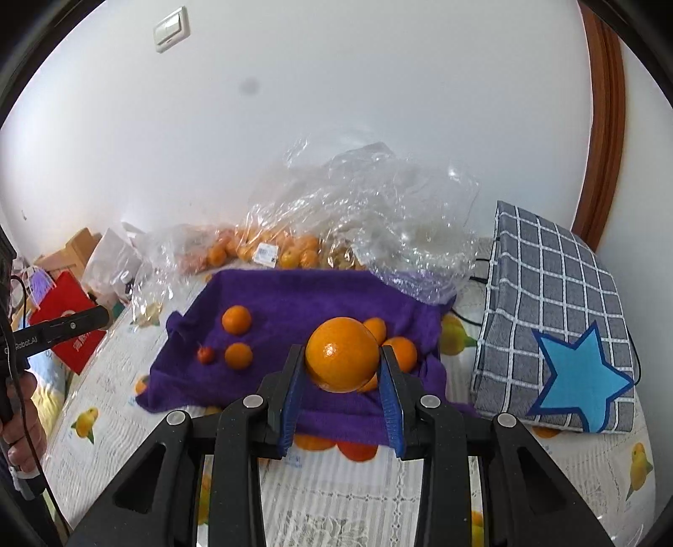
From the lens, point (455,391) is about 24 cm away.
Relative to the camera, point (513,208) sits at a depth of 34 cm.
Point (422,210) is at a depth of 28 cm.
